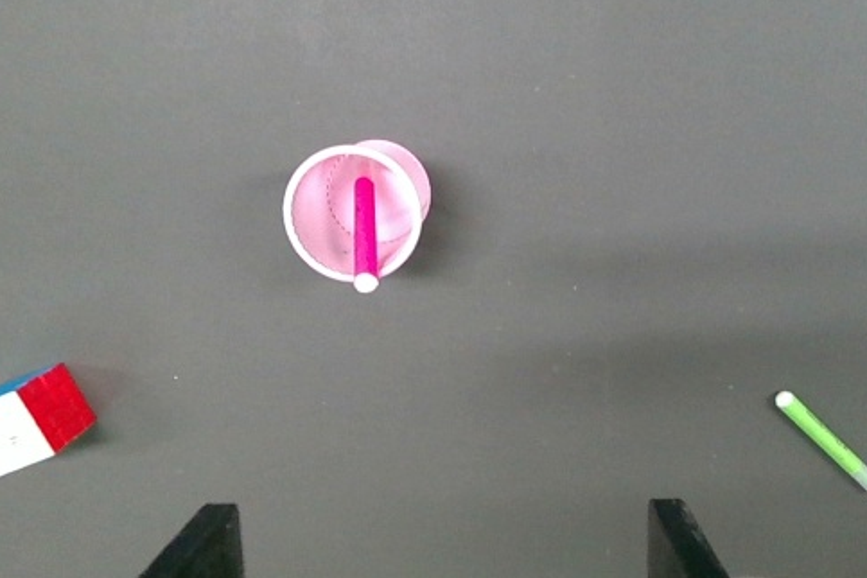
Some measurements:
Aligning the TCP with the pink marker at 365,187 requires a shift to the left.
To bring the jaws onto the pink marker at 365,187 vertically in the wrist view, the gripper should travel 0.102 m up.
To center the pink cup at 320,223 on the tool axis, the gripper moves 0.116 m left and 0.076 m up.
